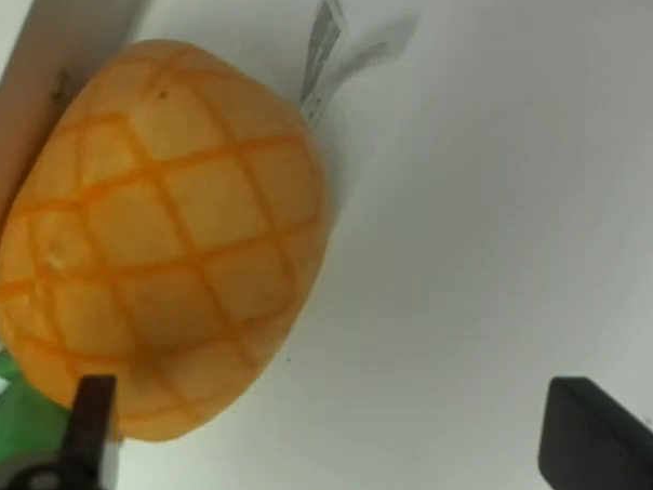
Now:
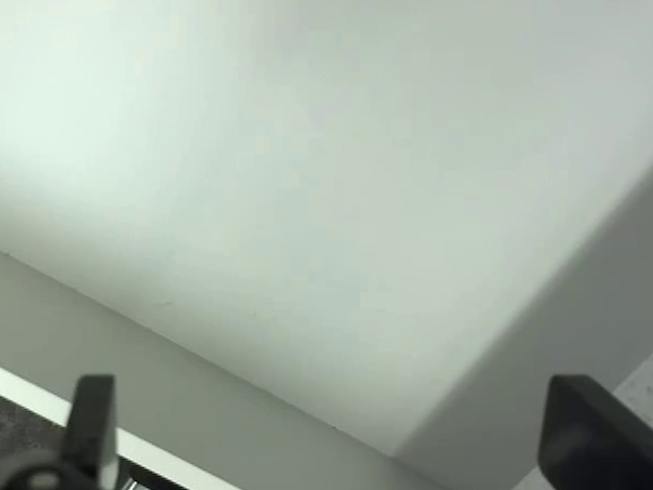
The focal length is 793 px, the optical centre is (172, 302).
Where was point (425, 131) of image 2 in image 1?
out of view
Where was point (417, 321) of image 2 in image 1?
out of view
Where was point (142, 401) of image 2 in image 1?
out of view
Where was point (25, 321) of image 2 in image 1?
out of view
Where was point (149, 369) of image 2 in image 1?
out of view
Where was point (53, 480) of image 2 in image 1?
on the gripper
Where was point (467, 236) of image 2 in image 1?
out of view
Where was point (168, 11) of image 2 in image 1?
out of view
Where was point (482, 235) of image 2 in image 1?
out of view
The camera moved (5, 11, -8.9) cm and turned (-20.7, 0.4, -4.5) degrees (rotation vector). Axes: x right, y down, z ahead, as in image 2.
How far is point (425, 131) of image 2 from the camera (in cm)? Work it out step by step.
In image 1: out of view, so can't triangulate
Estimated depth ≈ 37.1 cm
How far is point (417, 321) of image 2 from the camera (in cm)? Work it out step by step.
In image 1: out of view, so can't triangulate
Estimated depth ≈ 41.3 cm
